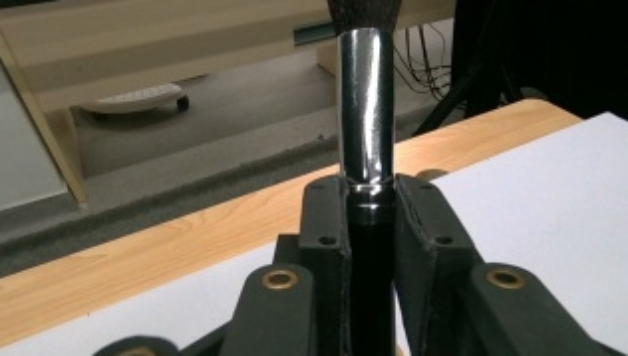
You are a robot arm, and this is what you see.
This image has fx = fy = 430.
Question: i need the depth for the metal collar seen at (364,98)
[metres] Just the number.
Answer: 0.09

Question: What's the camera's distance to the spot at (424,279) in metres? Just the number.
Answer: 0.07

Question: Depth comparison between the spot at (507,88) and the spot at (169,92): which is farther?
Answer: spot at (169,92)

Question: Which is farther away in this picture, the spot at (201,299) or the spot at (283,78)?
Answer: spot at (283,78)

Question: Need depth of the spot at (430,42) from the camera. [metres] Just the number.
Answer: 1.86

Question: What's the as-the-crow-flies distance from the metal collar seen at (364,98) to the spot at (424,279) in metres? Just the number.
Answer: 0.04

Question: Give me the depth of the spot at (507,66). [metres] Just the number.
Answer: 1.40

